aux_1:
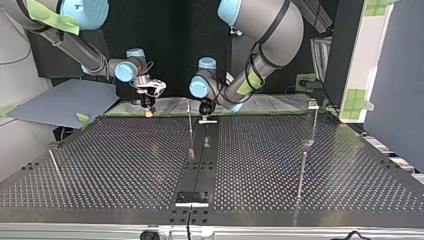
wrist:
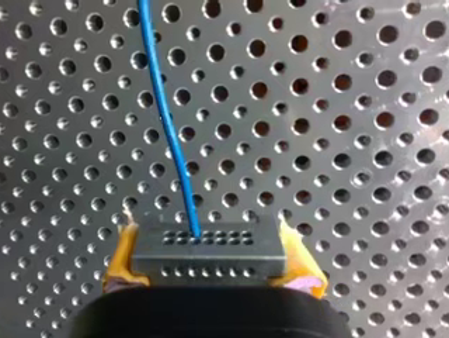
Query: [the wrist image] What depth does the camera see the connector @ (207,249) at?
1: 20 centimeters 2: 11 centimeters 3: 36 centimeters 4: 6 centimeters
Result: 2
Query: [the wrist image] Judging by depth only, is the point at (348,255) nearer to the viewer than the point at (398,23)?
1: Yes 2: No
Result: 2
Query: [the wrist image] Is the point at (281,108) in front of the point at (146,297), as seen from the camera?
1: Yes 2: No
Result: 2
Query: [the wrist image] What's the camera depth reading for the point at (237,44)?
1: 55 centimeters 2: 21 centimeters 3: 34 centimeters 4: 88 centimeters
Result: 2
